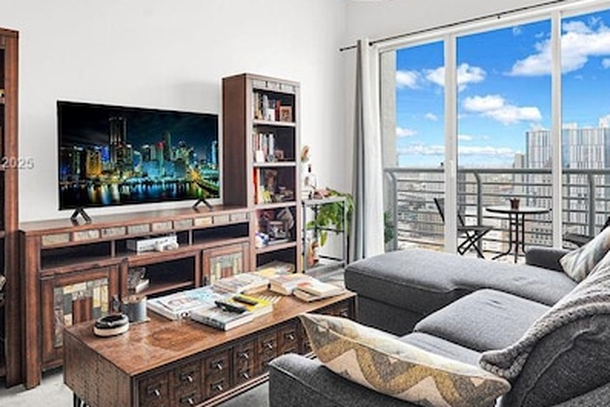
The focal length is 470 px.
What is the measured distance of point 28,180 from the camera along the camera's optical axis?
9.29 feet

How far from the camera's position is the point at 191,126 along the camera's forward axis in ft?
11.1

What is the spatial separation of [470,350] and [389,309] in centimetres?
98

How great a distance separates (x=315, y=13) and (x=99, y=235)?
2999 millimetres

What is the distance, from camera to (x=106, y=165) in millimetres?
2966

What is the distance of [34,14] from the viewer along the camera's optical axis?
2758mm

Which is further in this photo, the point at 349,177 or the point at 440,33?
the point at 349,177

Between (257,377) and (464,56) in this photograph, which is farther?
(464,56)

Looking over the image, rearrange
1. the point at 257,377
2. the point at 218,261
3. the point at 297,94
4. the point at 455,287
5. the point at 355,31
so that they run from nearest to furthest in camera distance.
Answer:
1. the point at 257,377
2. the point at 455,287
3. the point at 218,261
4. the point at 297,94
5. the point at 355,31

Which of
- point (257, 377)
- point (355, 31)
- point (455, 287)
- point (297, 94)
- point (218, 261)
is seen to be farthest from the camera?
point (355, 31)

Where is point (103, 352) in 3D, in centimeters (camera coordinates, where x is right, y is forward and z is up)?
(-68, 169, -50)

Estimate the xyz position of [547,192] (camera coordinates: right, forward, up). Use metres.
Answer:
(2.02, 3.82, 0.10)

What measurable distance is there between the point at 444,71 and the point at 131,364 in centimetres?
362

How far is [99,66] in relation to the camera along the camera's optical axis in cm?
305

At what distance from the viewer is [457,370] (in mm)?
958

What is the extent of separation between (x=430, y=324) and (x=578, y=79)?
2676mm

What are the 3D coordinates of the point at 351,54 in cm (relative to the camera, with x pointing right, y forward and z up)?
(48, 473, 155)

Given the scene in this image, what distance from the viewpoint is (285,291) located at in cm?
232

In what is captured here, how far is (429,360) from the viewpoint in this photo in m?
1.00

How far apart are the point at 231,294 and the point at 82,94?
1703 mm

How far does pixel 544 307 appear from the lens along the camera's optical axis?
215cm

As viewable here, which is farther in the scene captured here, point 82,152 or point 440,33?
point 440,33

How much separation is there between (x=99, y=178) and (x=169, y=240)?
57cm
